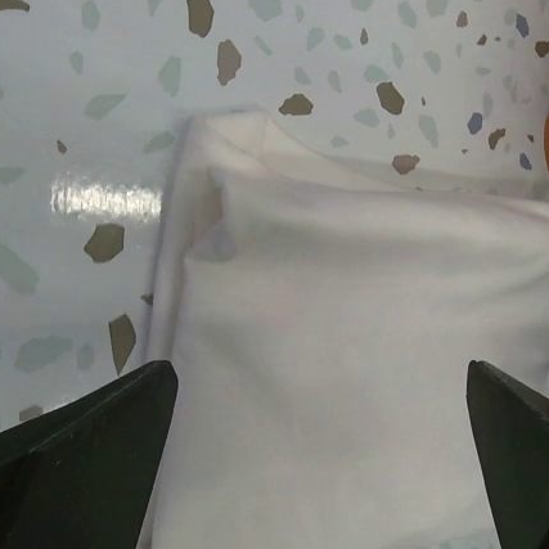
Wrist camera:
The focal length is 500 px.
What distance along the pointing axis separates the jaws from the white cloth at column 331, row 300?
8 cm
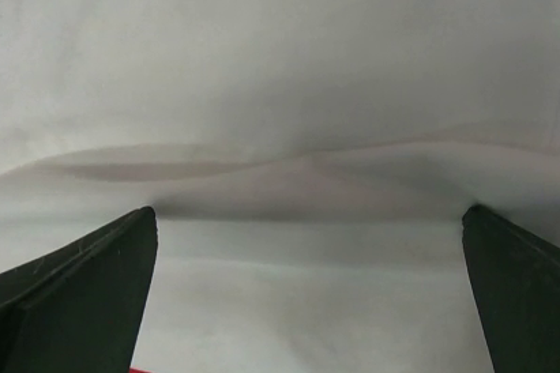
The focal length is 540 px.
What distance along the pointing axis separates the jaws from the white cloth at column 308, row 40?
3 cm
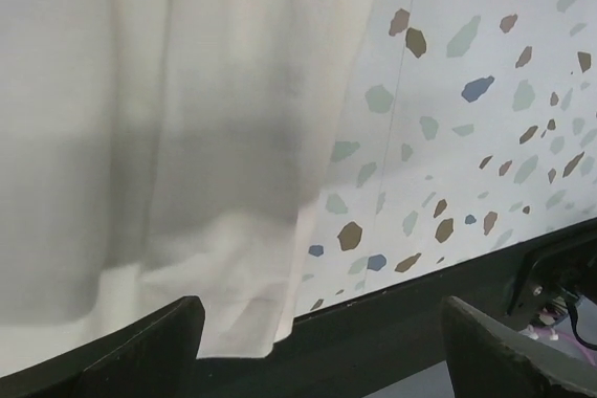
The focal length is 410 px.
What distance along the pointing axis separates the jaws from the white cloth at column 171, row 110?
4 cm
